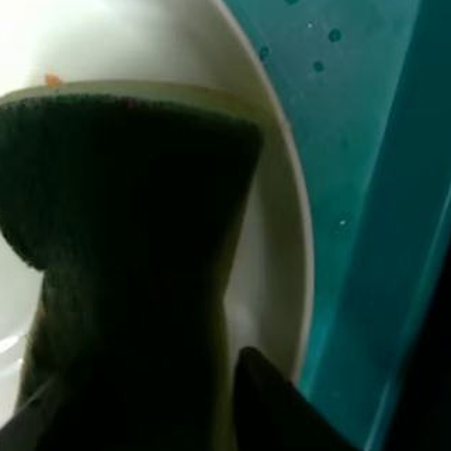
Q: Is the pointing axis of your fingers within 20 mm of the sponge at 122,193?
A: No.
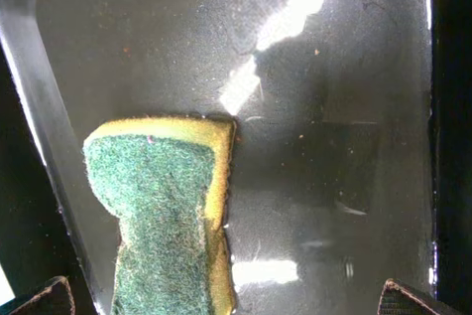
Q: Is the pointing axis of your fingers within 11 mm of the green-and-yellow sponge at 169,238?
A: No.
